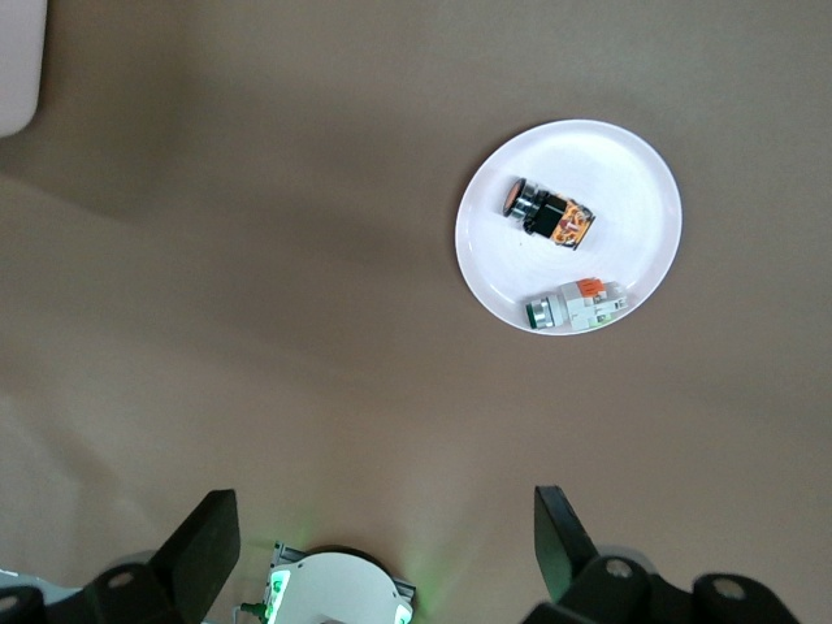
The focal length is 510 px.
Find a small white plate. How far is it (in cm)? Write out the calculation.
Location: (596, 163)
Edges: (456, 227), (680, 227)
Apparent size = 680 - 456 = 224 px
Physical size ≈ 18.4 cm
Distance from the camera = focal length × physical size / apparent size = 510 × 18.4 / 224 = 41.9 cm
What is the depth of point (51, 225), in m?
0.48
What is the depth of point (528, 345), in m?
0.48
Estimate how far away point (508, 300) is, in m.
0.46
